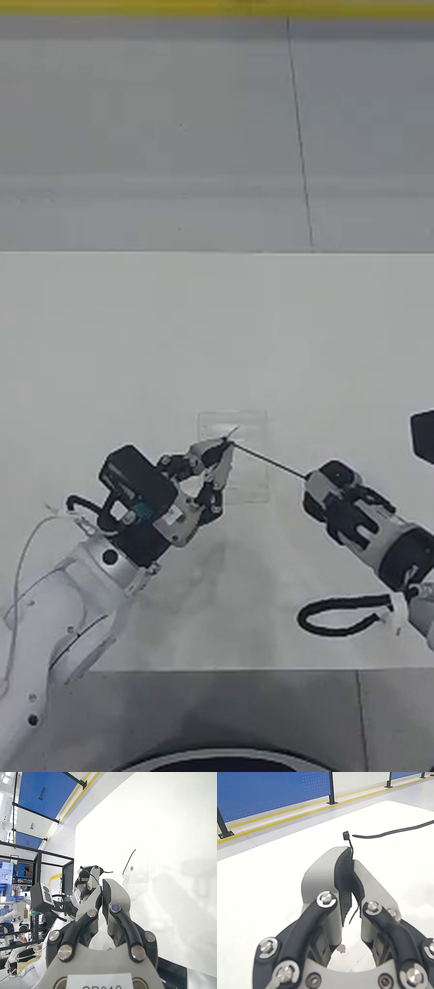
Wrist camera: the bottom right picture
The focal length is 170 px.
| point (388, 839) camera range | 0.439m |
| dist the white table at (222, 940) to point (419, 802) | 2.670m |
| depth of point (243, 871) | 0.400m |
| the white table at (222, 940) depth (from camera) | 0.274m |
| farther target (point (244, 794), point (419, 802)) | Point (419, 802) |
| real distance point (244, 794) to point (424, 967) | 2.054m |
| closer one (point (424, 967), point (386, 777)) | Point (424, 967) |
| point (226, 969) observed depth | 0.239m |
